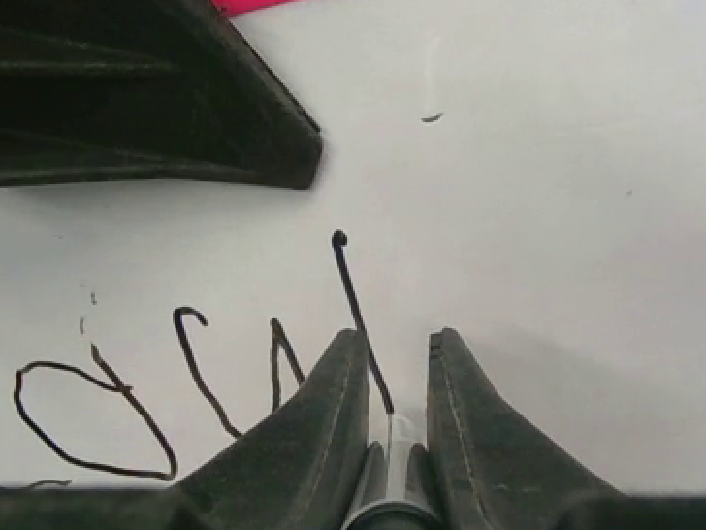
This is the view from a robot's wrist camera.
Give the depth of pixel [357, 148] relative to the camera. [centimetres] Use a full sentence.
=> In this image, the depth of pixel [357, 148] is roughly 17.1 cm.
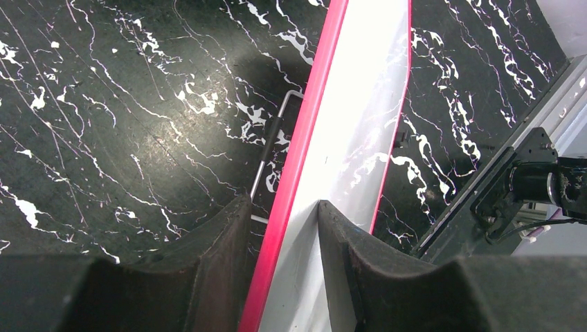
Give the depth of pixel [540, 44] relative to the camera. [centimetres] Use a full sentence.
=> In this image, the depth of pixel [540, 44] is roughly 49.3 cm.
